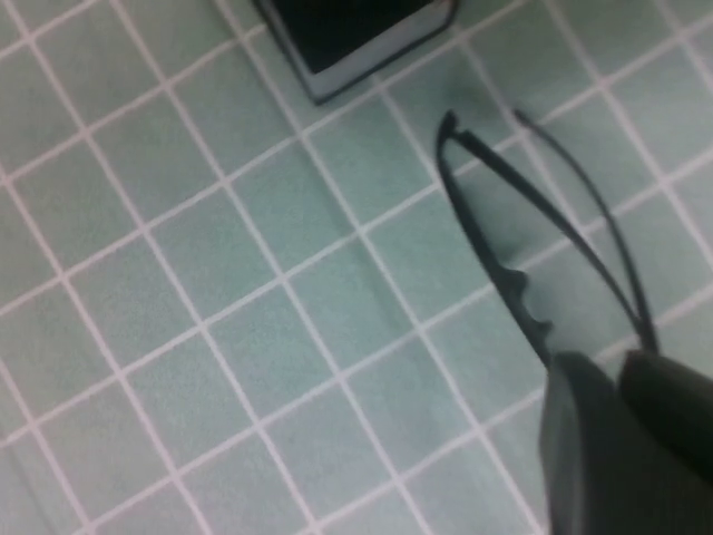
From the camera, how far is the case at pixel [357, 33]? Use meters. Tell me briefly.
The camera is separated from the case at pixel [357, 33] by 0.250 m.
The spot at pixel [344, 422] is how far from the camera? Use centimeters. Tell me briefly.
The range from the camera to the spot at pixel [344, 422] is 27.8 cm.
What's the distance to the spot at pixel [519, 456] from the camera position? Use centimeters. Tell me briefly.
The depth of the spot at pixel [519, 456] is 27.7 cm.
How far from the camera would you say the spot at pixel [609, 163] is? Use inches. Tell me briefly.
From the lens, the spot at pixel [609, 163] is about 11.1 in away.
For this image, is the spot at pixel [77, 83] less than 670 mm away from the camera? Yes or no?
Yes
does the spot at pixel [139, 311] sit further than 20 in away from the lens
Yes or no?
No
